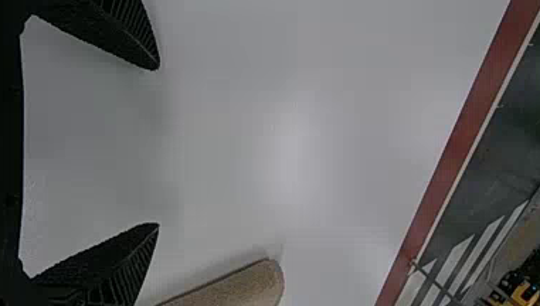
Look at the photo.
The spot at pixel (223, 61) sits 21 centimetres from the camera.
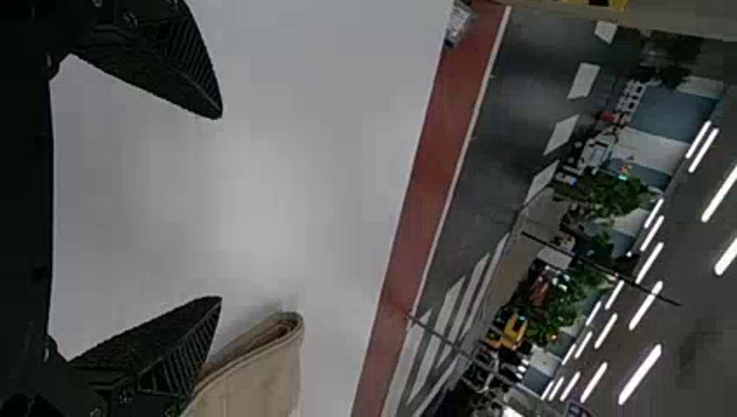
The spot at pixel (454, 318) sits 571 centimetres from the camera.
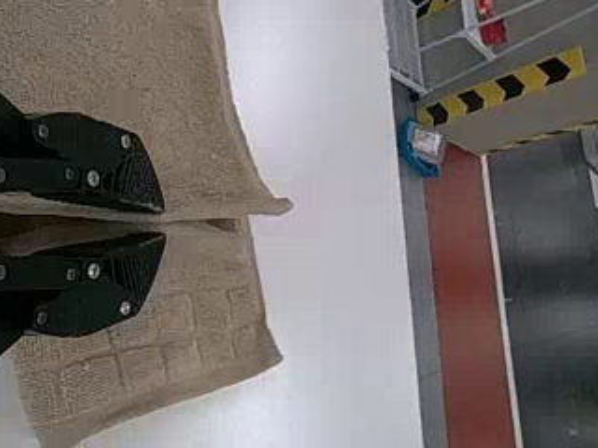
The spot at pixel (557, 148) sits 456 centimetres from the camera.
